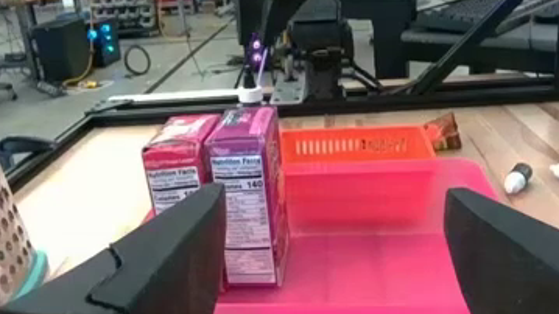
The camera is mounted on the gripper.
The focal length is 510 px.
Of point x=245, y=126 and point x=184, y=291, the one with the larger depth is point x=245, y=126.
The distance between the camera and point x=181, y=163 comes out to 38.5 centimeters.
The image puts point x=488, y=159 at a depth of 60.4 centimeters.
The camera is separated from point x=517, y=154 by 60.2 centimeters.
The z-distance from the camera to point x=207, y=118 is 43.4 centimeters.
